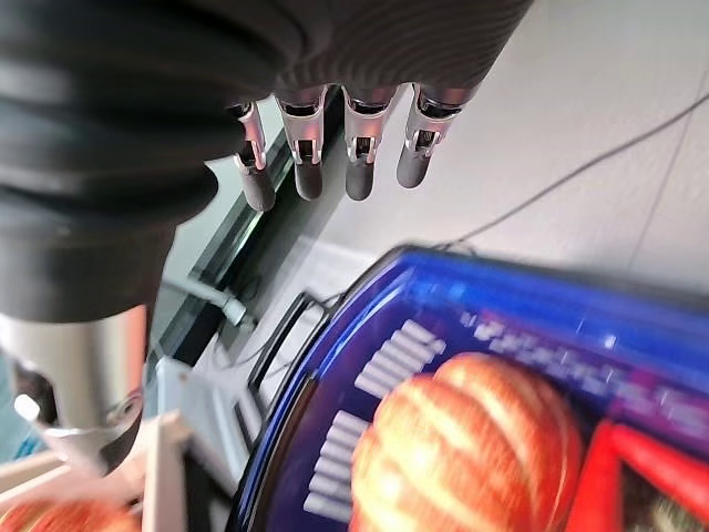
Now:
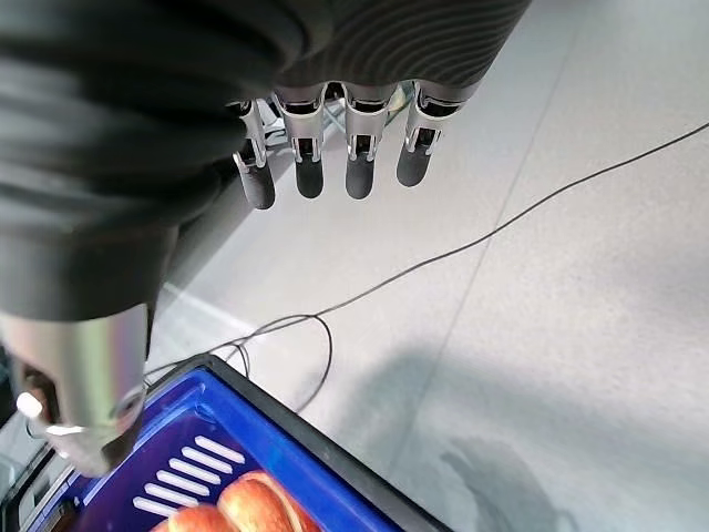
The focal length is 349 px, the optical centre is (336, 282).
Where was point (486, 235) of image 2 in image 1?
[686, 110]
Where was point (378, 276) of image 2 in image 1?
[534, 187]
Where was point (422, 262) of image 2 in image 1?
[594, 159]
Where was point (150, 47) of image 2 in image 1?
on the gripper
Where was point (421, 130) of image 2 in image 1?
on the gripper
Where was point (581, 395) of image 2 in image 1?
out of view
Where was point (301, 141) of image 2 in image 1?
on the gripper
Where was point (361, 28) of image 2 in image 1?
on the gripper
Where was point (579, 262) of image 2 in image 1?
out of view
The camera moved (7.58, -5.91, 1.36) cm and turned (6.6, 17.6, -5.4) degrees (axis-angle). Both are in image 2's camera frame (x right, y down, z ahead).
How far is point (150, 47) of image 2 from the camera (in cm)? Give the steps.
In image 1: it moves with the camera, so can't triangulate
Estimated depth ≈ 4.0 cm
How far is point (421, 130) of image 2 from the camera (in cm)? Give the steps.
In image 1: it moves with the camera, so can't triangulate
Estimated depth ≈ 14.5 cm
